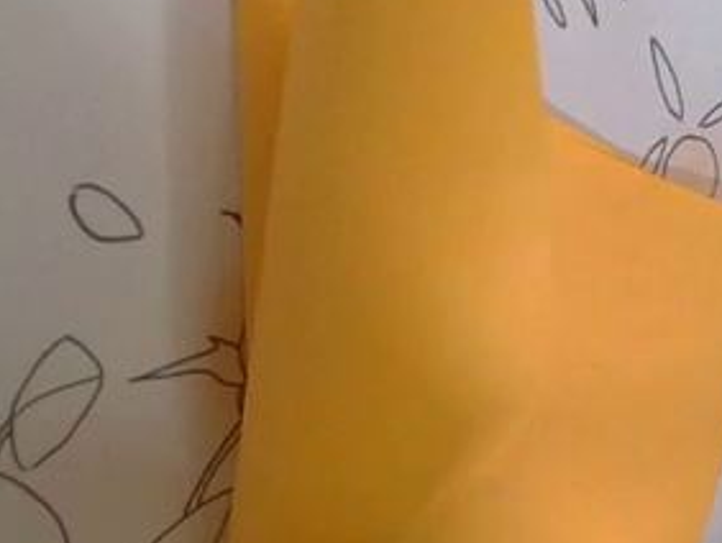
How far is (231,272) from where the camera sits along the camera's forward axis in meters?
0.080

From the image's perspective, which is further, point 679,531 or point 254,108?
point 679,531

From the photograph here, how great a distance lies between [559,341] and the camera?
0.100 m

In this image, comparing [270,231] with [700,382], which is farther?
[700,382]

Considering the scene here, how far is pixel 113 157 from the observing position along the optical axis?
0.242 ft

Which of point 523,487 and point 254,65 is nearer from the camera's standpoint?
point 254,65

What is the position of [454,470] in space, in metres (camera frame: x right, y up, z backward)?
(0.008, -0.018, -0.088)

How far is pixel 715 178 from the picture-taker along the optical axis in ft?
0.366

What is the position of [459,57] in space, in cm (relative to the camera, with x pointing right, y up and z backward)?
(0.8, 1.6, -7.7)

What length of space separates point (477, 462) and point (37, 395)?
0.040m

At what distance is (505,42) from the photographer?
0.259 ft

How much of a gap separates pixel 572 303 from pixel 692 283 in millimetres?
18

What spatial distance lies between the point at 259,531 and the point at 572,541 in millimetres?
40

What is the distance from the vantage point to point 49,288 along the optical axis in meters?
0.073

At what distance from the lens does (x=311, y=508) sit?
0.273ft

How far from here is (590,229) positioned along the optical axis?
100 mm

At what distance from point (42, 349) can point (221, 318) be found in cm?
1.4

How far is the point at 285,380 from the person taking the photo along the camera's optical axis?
80 mm

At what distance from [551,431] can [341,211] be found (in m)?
0.038

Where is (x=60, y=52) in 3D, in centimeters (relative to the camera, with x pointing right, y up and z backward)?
(-2.1, 1.5, -7.0)
